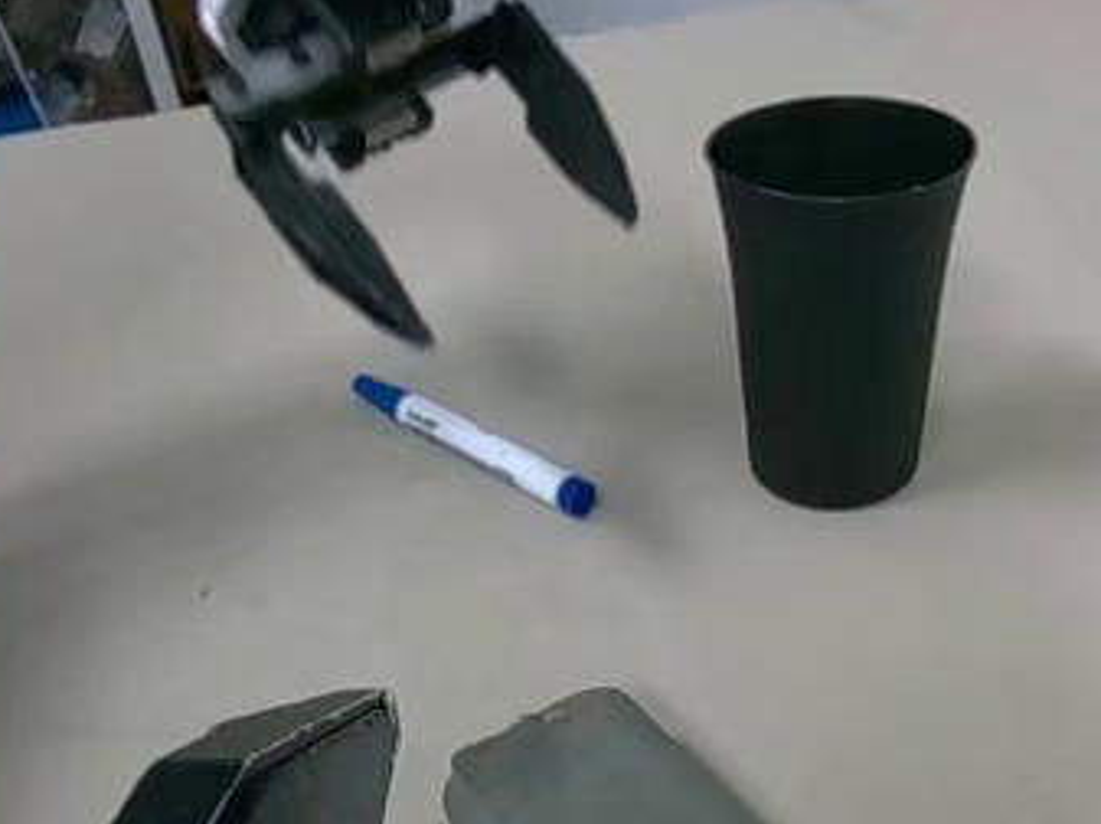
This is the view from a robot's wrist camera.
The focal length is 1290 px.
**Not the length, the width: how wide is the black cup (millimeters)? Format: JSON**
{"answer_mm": 61}

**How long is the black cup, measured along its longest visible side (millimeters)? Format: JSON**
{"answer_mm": 120}

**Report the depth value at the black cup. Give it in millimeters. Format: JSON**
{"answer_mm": 385}

